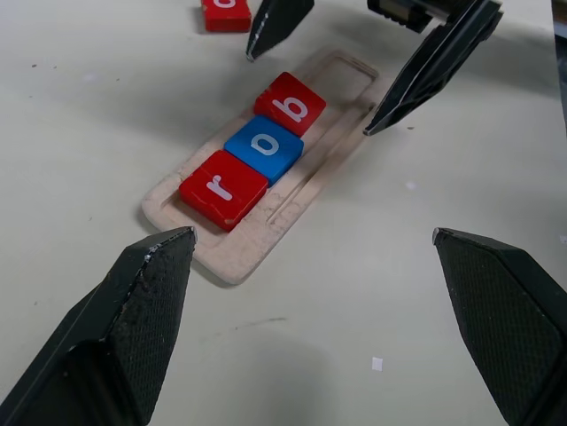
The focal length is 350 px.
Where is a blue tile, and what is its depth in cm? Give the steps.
Location: (262, 144)
Opposite edges: (242, 127), (290, 166)
Size in the image = √((290 - 242)² + (166 - 127)²) = 62 px
Physical size ≈ 3.2 cm
Depth = focal length × physical size / size in the image = 350 × 3.2 / 62 = 18.1 cm
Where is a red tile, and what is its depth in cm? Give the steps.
Location: (223, 190)
Opposite edges: (197, 170), (251, 208)
Size in the image = √((251 - 197)² + (208 - 170)²) = 66 px
Physical size ≈ 3.1 cm
Depth = focal length × physical size / size in the image = 350 × 3.1 / 66 = 16.4 cm
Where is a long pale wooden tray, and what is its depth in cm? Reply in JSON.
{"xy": [351, 88], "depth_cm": 21.2}
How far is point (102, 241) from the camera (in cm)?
14.6
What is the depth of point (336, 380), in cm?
13.4
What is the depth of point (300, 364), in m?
0.135
